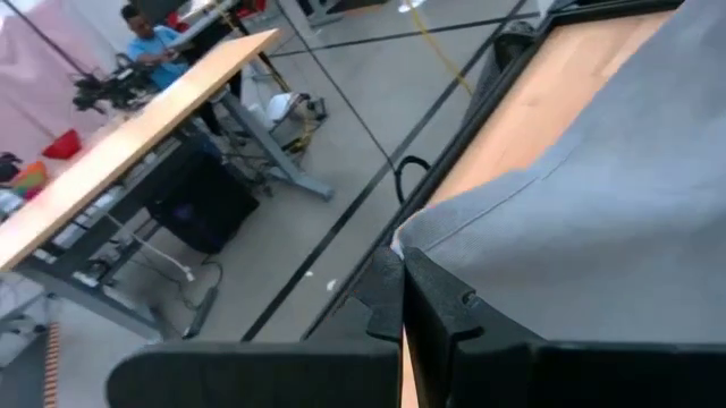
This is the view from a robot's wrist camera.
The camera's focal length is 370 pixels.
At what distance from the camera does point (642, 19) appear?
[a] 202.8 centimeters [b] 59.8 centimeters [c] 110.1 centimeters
b
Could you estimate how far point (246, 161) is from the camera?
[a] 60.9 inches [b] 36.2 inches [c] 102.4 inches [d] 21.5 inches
c
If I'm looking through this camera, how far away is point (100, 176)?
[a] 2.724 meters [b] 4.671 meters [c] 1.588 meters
c
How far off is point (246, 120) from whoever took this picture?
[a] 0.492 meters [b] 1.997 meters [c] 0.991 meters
b
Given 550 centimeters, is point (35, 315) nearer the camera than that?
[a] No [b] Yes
b
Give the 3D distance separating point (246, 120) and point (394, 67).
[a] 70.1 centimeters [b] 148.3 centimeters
b
